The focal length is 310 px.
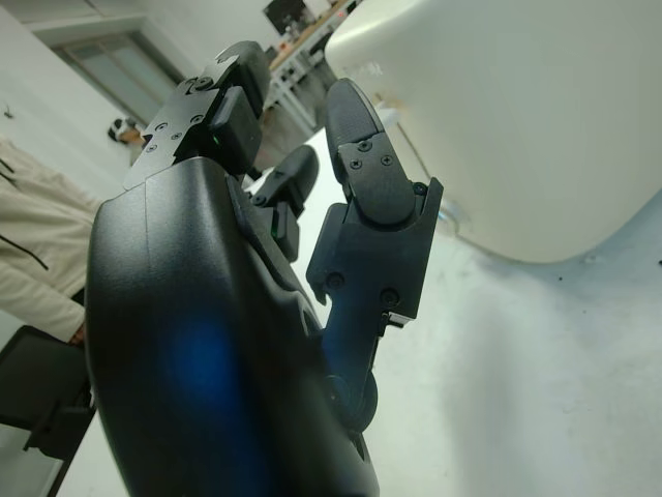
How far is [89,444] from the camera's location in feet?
1.49

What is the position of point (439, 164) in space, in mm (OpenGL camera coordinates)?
(65, 43, -172)

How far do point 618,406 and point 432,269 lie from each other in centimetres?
13.2

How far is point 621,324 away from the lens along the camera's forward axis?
0.15 meters

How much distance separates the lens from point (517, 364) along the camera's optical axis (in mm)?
170

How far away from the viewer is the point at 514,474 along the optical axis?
143 millimetres

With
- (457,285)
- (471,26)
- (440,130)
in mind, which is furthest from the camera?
(457,285)

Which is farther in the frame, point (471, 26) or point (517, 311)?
point (517, 311)

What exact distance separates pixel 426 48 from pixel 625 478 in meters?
0.19

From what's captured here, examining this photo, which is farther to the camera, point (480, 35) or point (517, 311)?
point (517, 311)

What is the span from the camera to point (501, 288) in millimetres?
203

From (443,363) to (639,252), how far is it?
125mm

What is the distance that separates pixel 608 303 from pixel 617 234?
0.150ft

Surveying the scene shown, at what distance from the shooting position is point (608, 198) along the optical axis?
15.6 cm

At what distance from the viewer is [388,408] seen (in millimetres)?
203

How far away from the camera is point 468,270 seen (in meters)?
0.23

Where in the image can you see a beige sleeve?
[30, 259]

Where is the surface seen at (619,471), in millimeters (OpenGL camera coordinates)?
(123, -96, -120)
